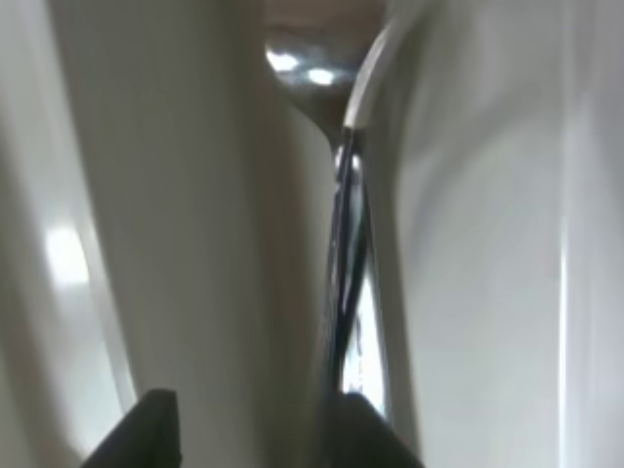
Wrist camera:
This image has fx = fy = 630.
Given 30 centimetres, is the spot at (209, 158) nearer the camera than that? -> yes
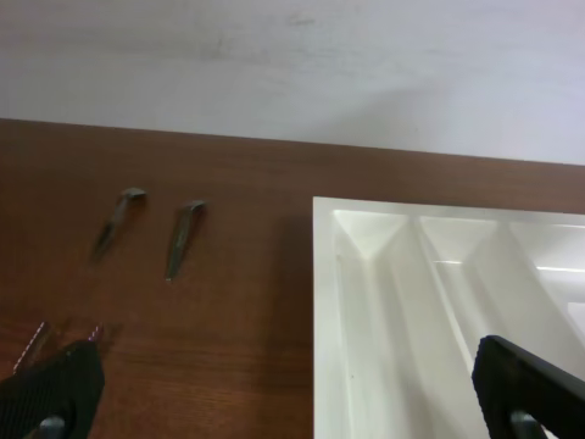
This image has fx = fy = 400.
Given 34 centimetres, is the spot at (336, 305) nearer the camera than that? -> yes
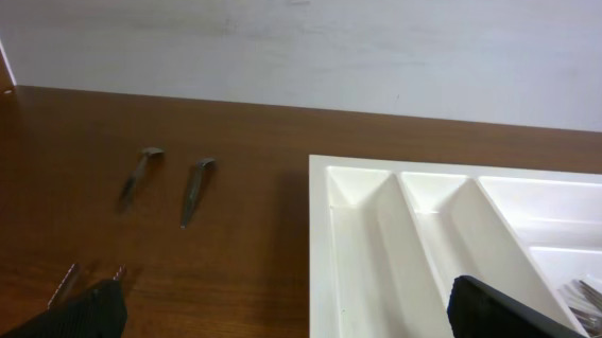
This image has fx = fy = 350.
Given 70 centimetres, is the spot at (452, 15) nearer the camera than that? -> yes
